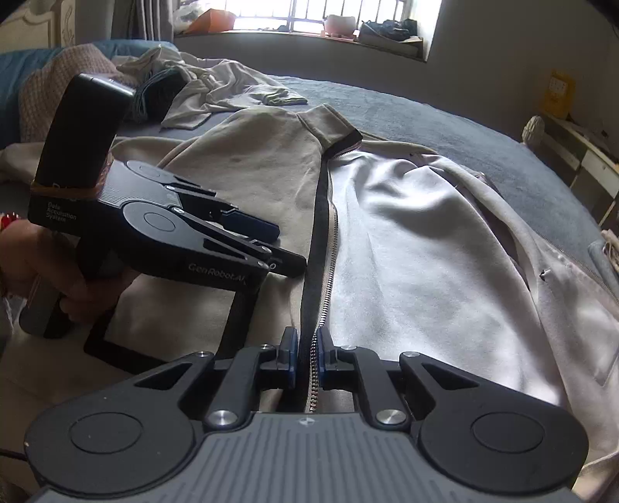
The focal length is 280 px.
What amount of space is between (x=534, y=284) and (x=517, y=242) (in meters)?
0.053

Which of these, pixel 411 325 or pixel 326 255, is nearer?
pixel 411 325

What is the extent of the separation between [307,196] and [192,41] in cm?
163.0

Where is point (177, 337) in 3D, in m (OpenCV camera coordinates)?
(-0.085, 0.046, 0.169)

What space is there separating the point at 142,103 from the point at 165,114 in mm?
58

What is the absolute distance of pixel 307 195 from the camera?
0.291 meters

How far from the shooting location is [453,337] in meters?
0.201

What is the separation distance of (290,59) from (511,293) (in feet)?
5.039

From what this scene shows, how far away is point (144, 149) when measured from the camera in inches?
11.50

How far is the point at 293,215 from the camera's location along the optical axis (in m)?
0.270

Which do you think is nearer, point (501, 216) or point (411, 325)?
point (411, 325)

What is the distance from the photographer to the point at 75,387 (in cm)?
12.9

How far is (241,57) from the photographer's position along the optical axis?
4.044 ft

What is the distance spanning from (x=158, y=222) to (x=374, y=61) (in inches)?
60.89

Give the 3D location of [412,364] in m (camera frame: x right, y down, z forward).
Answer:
(0.033, 0.030, 0.082)

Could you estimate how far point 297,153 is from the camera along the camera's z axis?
0.341 metres

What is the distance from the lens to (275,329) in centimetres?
18.6

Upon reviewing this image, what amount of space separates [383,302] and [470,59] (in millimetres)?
1630

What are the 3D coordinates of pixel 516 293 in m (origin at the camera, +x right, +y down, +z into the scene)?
(0.194, 0.025, 0.216)

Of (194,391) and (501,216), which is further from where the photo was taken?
(501,216)

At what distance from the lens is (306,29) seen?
157.5 centimetres

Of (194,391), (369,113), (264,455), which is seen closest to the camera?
(264,455)

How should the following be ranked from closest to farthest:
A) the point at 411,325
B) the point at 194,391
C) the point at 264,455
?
the point at 264,455 → the point at 194,391 → the point at 411,325
